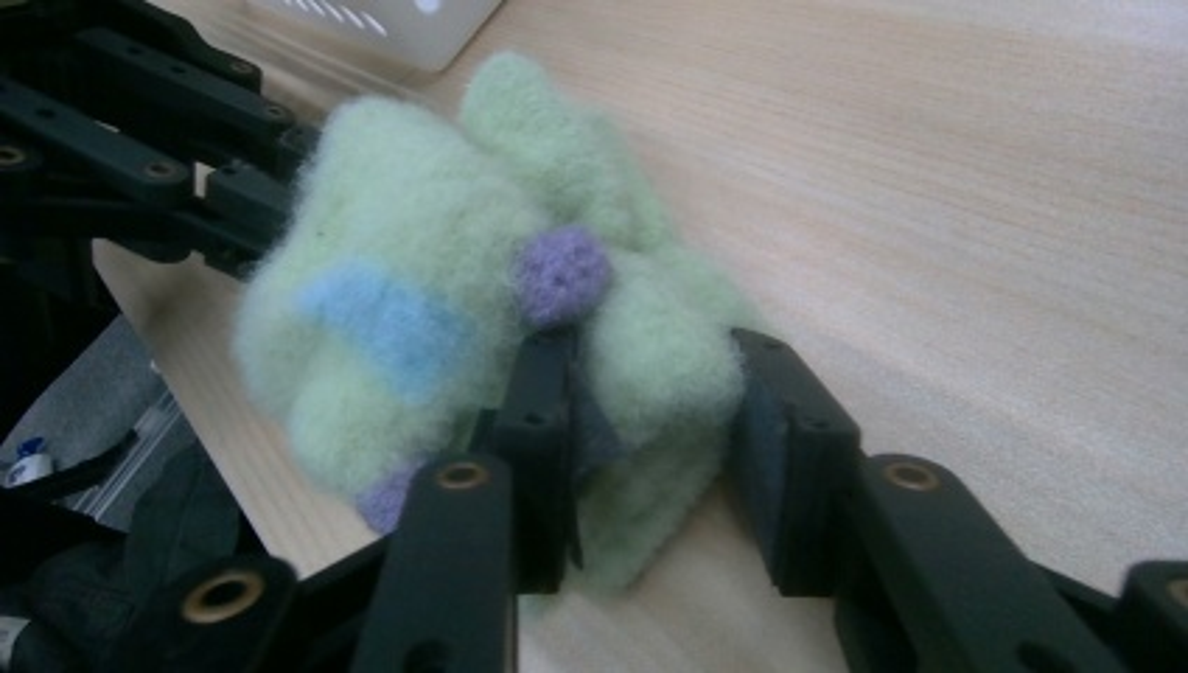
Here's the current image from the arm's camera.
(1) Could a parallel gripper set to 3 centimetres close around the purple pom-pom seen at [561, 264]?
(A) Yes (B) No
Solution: A
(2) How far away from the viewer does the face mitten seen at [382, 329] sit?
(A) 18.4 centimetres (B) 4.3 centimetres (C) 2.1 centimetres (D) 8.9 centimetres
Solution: D
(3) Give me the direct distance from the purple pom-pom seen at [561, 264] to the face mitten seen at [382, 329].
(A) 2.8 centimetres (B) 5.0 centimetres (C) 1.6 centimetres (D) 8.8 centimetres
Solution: A
